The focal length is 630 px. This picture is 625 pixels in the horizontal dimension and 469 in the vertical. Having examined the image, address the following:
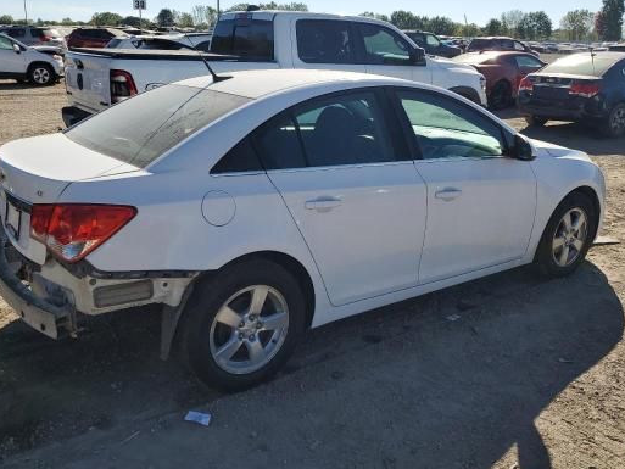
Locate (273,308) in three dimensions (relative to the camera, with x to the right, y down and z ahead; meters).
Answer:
(-0.22, 0.41, 3.46)

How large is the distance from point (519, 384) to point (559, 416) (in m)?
0.33

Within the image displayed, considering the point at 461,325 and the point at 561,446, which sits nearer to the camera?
the point at 561,446

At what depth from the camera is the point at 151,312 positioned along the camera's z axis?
3.92 metres

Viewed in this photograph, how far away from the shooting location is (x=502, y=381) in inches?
145

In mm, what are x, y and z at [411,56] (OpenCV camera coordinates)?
(1416, -2559, 9070)

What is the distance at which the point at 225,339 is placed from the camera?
3.35 m

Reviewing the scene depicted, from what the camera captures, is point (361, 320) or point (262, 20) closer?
point (361, 320)

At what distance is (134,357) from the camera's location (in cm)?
373

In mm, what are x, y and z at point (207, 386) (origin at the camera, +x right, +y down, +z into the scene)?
(-566, 821, 3382)

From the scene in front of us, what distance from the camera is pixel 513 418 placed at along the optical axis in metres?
3.33

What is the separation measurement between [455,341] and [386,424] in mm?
1073

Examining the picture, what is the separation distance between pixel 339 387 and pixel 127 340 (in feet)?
4.52

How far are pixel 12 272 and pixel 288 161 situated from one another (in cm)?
165

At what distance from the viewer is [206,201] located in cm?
303

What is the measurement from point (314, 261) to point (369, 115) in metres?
1.01

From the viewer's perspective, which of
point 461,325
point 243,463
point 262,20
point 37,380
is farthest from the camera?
point 262,20

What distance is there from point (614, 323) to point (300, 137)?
8.73ft

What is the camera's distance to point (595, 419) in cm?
336

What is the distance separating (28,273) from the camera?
3.28 meters

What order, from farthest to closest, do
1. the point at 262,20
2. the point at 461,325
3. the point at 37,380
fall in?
1. the point at 262,20
2. the point at 461,325
3. the point at 37,380

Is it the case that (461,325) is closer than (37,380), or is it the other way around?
(37,380)

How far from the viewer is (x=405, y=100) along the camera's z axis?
3971 millimetres
